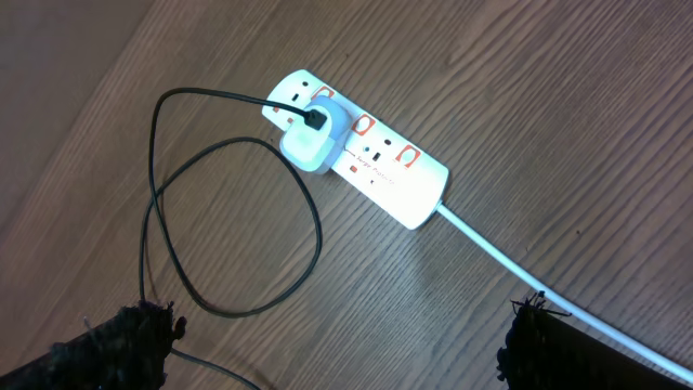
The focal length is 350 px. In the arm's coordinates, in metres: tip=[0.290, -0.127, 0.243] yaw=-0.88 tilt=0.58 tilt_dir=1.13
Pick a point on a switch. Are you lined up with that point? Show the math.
Switch: pixel (364, 122)
Where the gripper would land: (416, 253)
Offset right in the image: about -0.046 m
Offset up in the image: about 0.126 m
Image right, in the arm's axes = (cos(yaw), sin(yaw)) = (cos(-0.88), sin(-0.88)) = (0.637, -0.771)
Image up, in the arm's axes = (-sin(yaw), cos(yaw)) = (0.771, 0.637)
Move = offset right * image right + offset up * image up = -0.046 * (0.637, -0.771) + 0.126 * (0.771, 0.637) = (0.068, 0.116) m
Target = tip + move = (0.290, -0.127) + (0.068, 0.116) = (0.358, -0.011) m
Distance to move = sqrt(0.068^2 + 0.116^2) = 0.134 m
Lined up (within 0.02 m)? 0.134 >= 0.02, so no
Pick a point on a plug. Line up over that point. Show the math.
Plug: pixel (314, 137)
Where the gripper would land: (416, 253)
Offset right in the image: about -0.084 m
Offset up in the image: about 0.106 m
Image right, in the arm's axes = (cos(yaw), sin(yaw)) = (cos(-0.88), sin(-0.88)) = (0.637, -0.771)
Image up, in the arm's axes = (-sin(yaw), cos(yaw)) = (0.771, 0.637)
Move = offset right * image right + offset up * image up = -0.084 * (0.637, -0.771) + 0.106 * (0.771, 0.637) = (0.028, 0.132) m
Target = tip + move = (0.290, -0.127) + (0.028, 0.132) = (0.318, 0.005) m
Distance to move = sqrt(0.028^2 + 0.132^2) = 0.135 m
Lined up already (within 0.02 m)? 0.135 >= 0.02, so no
